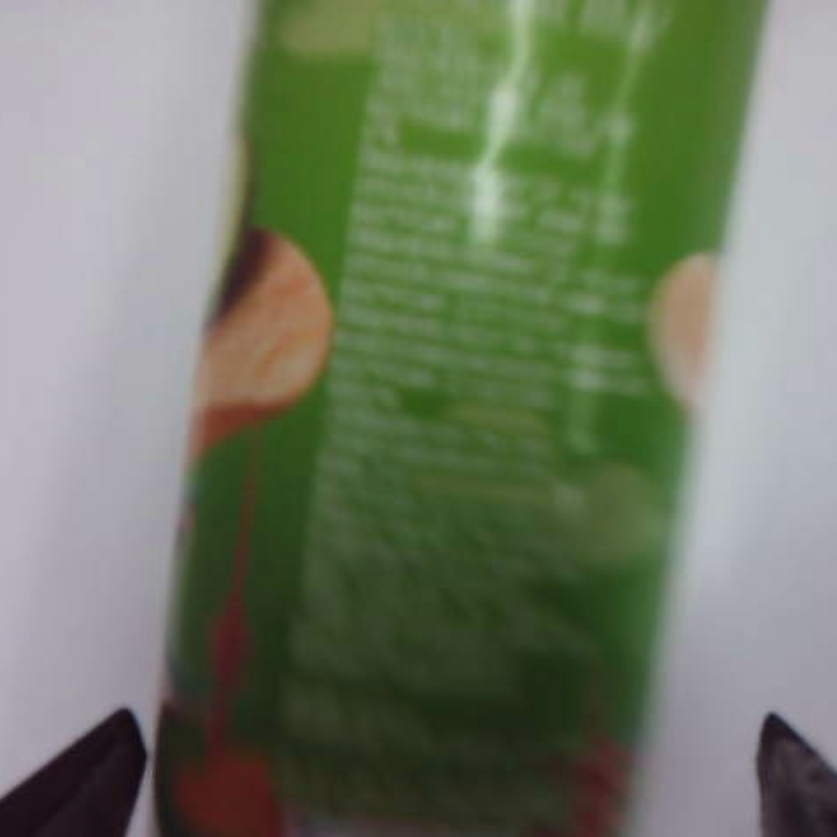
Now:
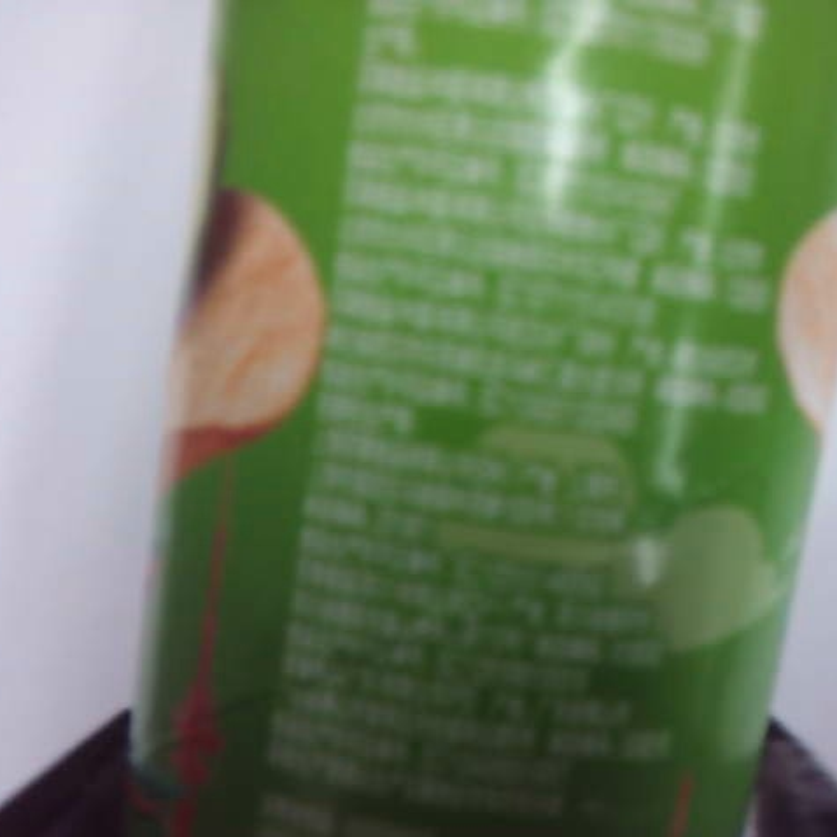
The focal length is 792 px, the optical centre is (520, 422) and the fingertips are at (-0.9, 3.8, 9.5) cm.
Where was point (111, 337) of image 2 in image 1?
[142, 341]
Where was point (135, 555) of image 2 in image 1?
[164, 515]
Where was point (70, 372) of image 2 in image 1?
[106, 370]
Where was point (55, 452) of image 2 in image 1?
[91, 437]
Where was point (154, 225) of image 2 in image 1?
[181, 248]
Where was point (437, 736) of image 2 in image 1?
[415, 636]
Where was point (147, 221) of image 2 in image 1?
[175, 245]
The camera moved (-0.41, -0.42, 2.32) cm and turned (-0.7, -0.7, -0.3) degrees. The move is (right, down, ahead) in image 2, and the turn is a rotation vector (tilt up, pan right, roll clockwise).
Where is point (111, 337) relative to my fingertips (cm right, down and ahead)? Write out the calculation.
Match in image 1: (142, 341)
Lens distortion: small
Corrected for the turn = (142, 341) rotated by (0.7, 0.7, 0.3) degrees = (154, 330)
Parallax in x = 154 - 111 = 43 px
Pixels from centre = 154 - 520 = -366 px
Depth = (focal length · move right - pixels from centre · move ahead) / parallax = (792 · (-0.41) - (-366) · 2.32) / 43 = (-324.72 - (-849.12)) / 43 = 524.4 / 43 = 12.2 cm
Right of the camera = (x - centre x) · depth / focal length = (111 - 520) · 12.2 / 792 = -6.3 cm
Down from the camera = (y - centre y) · depth / focal length = (337 - 422) · 12.2 / 792 = -1.3 cm
Offset = (right, down, depth) - fingertips = (-6.3, -1.3, 12.2) - (-0.9, 3.8, 9.5) = (-5.4, -5.1, 2.7) cm
Between the fingers? no
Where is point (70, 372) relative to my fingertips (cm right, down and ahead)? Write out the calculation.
Match in image 1: (106, 370)
Lens distortion: small
Corrected for the turn = (106, 370) rotated by (0.7, 0.7, 0.3) degrees = (118, 358)
Parallax in x = 118 - 70 = 48 px
Pixels from centre = 118 - 520 = -402 px
Depth = (focal length · move right - pixels from centre · move ahead) / parallax = (792 · (-0.41) - (-402) · 2.32) / 48 = (-324.72 - (-932.64)) / 48 = 607.92 / 48 = 12.7 cm
Right of the camera = (x - centre x) · depth / focal length = (70 - 520) · 12.7 / 792 = -7.2 cm
Down from the camera = (y - centre y) · depth / focal length = (372 - 422) · 12.7 / 792 = -0.8 cm
Offset = (right, down, depth) - fingertips = (-7.2, -0.8, 12.7) - (-0.9, 3.8, 9.5) = (-6.3, -4.6, 3.2) cm
Between the fingers? no
